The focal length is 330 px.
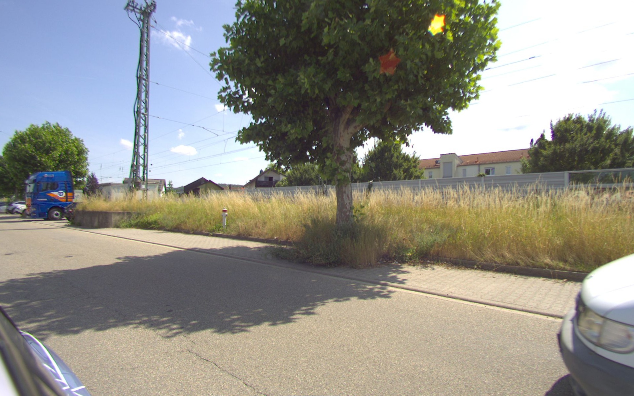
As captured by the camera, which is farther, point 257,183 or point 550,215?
point 257,183

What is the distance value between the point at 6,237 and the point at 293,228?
47.3ft

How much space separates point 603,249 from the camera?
20.5ft

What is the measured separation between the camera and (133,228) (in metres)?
18.4

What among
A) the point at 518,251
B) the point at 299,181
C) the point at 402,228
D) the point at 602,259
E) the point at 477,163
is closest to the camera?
the point at 602,259

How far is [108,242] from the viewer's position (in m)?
13.5

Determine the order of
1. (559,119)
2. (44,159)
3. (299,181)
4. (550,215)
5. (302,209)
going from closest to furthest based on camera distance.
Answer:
1. (550,215)
2. (302,209)
3. (559,119)
4. (44,159)
5. (299,181)

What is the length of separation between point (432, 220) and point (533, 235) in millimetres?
2617

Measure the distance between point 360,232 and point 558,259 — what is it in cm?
407

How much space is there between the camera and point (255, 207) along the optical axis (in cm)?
1586

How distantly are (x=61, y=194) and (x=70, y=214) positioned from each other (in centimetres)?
389

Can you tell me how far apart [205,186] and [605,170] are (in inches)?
2792

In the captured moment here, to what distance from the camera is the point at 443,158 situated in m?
47.5

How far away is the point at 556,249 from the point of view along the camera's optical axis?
6.75m

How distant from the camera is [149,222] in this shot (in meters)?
17.4

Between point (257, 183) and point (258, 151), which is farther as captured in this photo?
point (257, 183)

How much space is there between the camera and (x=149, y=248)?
1112 centimetres

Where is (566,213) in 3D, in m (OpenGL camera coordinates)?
(6.27, -0.40, -8.10)

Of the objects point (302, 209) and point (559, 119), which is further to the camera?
point (559, 119)

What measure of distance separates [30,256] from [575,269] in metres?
13.6

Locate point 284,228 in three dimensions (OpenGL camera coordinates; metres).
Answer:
(-0.96, -1.09, -11.62)

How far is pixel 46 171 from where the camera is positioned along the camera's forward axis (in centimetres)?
2996

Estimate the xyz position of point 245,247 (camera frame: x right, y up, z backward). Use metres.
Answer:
(-2.32, -1.70, -11.49)
